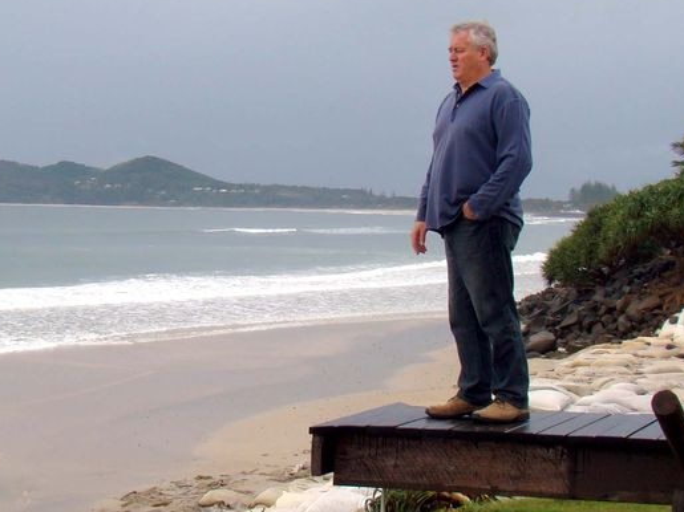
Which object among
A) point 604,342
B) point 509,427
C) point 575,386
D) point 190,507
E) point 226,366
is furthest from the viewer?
point 604,342

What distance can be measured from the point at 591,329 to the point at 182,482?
16.8 metres

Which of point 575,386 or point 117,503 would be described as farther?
point 575,386

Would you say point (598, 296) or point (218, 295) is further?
point (218, 295)

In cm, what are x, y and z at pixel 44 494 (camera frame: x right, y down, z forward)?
(-315, 253, 1208)

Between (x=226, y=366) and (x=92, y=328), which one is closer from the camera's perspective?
(x=226, y=366)

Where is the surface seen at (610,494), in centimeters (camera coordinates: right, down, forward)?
(119, 106, 518)

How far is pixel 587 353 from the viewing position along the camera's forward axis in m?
20.8

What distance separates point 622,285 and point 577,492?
2738 centimetres

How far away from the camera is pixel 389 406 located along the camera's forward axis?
6369 mm

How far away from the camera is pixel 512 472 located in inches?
210

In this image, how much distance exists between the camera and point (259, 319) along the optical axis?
3071 centimetres

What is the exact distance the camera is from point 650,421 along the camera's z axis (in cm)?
560

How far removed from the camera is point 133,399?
17.8 meters

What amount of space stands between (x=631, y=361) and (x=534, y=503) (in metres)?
11.0

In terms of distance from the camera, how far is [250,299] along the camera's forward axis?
3696 cm

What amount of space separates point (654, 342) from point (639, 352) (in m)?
1.57

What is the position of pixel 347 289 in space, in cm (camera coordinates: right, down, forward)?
(19, 123, 4195)

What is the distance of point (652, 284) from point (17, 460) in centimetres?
2063

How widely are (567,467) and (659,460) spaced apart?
40 centimetres

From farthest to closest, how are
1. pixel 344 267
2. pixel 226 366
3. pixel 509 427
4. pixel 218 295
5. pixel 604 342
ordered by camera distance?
pixel 344 267
pixel 218 295
pixel 604 342
pixel 226 366
pixel 509 427

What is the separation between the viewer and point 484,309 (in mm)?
5780

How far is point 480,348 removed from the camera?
19.7 feet
